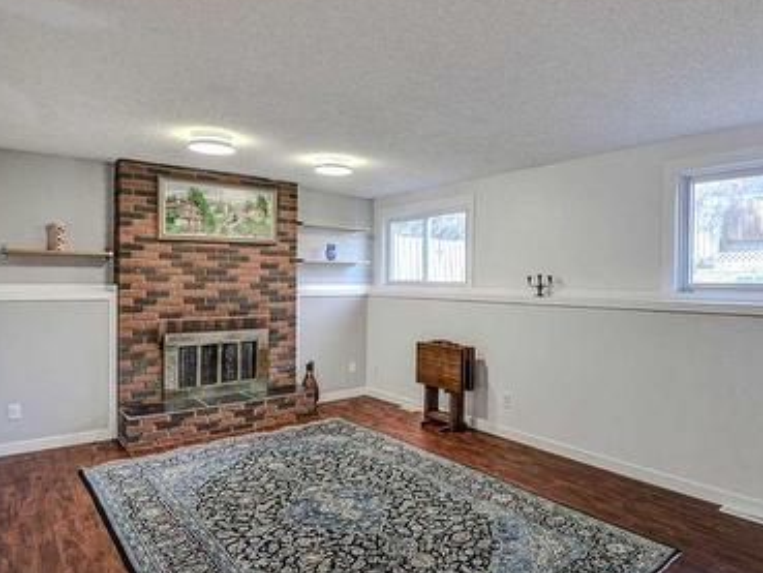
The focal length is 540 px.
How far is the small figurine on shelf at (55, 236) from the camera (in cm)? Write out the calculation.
Opposite edges: (56, 221), (56, 252)
Real size ≈ 23.3 cm
Size in the image = 252 - 221 = 31 px
Depth = focal length × real size / size in the image = 540 × 23.3 / 31 = 405.9 cm
